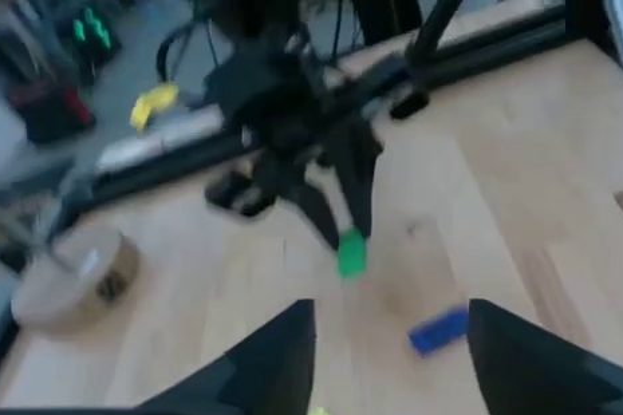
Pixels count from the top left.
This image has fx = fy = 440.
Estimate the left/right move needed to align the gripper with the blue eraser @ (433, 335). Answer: Roughly 5 cm to the right for the blue eraser @ (433, 335).
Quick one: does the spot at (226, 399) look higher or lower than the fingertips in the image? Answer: In the image, the spot at (226, 399) appears lower than the fingertips.
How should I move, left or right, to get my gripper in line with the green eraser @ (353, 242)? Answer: Left, no doubt.
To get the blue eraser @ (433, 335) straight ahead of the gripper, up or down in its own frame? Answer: In the end effector's frame, pointing straight at the blue eraser @ (433, 335) requires the gripper to move down.
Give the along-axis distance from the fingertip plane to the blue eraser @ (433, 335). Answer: Approx. 18 cm.
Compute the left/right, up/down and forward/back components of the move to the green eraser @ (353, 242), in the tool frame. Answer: The hand-frame displacement from the fingertips to the green eraser @ (353, 242) is 1 cm to the left, 4 cm down and 18 cm forward.
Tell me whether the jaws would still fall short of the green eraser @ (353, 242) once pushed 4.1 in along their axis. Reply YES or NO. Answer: YES
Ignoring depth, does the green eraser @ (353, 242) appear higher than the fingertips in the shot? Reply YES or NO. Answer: YES.
